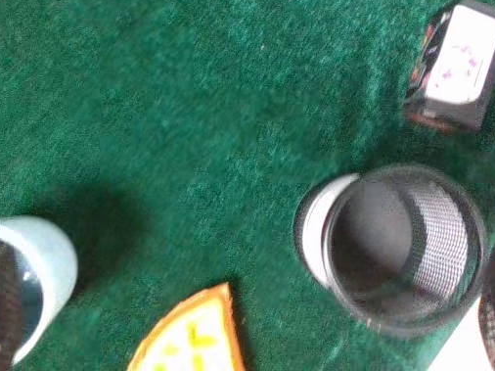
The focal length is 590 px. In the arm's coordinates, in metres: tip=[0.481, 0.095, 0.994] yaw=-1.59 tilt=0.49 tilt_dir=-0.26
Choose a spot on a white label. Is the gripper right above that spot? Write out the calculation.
White label: at (461, 68)
Going straight down, the gripper lands at: (183, 213)
Offset right in the picture ~ 0.172 m
Offset up in the picture ~ 0.090 m
Picture right, in the arm's axes = (cos(yaw), sin(yaw)) = (cos(-1.59), sin(-1.59)) = (-0.019, -1.000)
Picture up, in the arm's axes = (-sin(yaw), cos(yaw)) = (1.000, -0.019)
Move = offset right * picture right + offset up * picture up = 0.172 * (-0.019, -1.000) + 0.090 * (1.000, -0.019) = (0.087, -0.174) m
Goal = tip + move = (0.481, 0.095) + (0.087, -0.174) = (0.568, -0.079) m
Length of the move = sqrt(0.087**2 + (-0.174)**2) = 0.195 m
Lined up (within 0.02 m)? 0.195 >= 0.02, so no
